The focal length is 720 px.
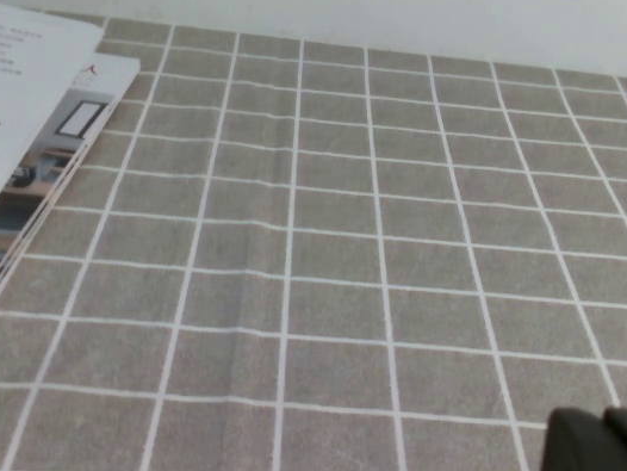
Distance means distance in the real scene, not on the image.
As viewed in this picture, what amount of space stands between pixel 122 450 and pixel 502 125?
1.111 feet

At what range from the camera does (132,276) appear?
34.1 cm

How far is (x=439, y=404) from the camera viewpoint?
304 mm

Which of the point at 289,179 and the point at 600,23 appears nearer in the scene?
the point at 289,179

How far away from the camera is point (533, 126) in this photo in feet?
1.635

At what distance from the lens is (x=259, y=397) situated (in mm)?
295

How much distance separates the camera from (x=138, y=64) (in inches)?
19.21

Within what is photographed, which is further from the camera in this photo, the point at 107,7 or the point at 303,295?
the point at 107,7

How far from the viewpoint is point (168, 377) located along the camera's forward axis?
29.7cm

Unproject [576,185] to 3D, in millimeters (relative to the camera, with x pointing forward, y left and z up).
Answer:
(449, -161, 31)

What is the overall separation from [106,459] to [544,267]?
241mm

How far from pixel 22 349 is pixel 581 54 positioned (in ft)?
1.511

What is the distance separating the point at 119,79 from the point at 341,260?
0.204m

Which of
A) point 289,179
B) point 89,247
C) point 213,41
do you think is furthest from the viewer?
point 213,41

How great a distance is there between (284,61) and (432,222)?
0.194 m

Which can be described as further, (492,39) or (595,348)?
(492,39)

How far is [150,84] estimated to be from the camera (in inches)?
18.95

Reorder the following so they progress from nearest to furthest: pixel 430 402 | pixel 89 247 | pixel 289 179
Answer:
pixel 430 402, pixel 89 247, pixel 289 179

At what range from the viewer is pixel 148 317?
322mm

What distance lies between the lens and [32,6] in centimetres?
54.8

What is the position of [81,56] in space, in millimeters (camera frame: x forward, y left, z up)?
(477, 150, 116)

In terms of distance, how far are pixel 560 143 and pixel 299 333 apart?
25.6 centimetres

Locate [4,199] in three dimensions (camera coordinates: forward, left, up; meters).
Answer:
(0.357, 0.151, 0.017)
